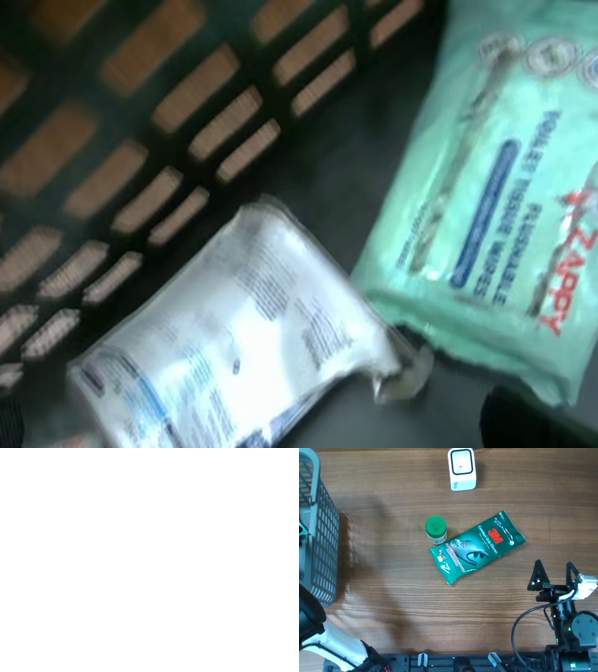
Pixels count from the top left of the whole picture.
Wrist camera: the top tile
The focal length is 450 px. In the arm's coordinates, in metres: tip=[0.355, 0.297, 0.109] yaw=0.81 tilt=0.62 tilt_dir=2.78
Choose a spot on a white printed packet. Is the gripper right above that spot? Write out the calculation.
White printed packet: at (242, 348)
Going straight down, the gripper lands at: (295, 372)
Error right in the picture ≈ -0.017 m
Error up in the picture ≈ 0.007 m
Picture right, in the arm's axes = (cos(yaw), sin(yaw)) = (cos(0.81), sin(0.81)) = (0.689, 0.724)
Picture up, in the arm's axes = (-sin(yaw), cos(yaw)) = (-0.724, 0.689)
Move = error right × picture right + error up × picture up = -0.017 × (0.689, 0.724) + 0.007 × (-0.724, 0.689) = (-0.017, -0.007) m
Target = tip + move = (0.355, 0.297) + (-0.017, -0.007) = (0.338, 0.290) m
Distance to move = √((-0.017)² + (-0.007)²) = 0.018 m
Lined up (within 0.02 m)? 0.018 < 0.02, so yes
